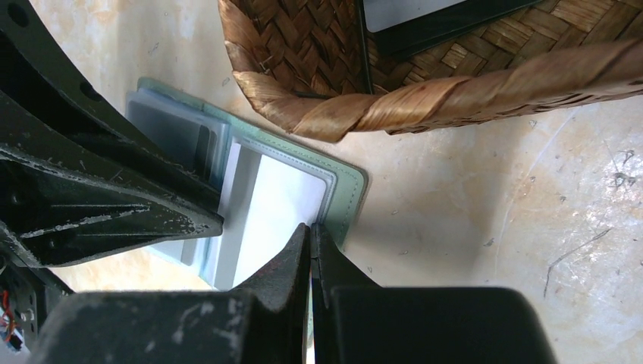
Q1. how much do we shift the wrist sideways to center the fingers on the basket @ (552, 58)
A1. For the basket @ (552, 58): 3.2 centimetres to the right.

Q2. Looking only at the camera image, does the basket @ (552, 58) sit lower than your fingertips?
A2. No.

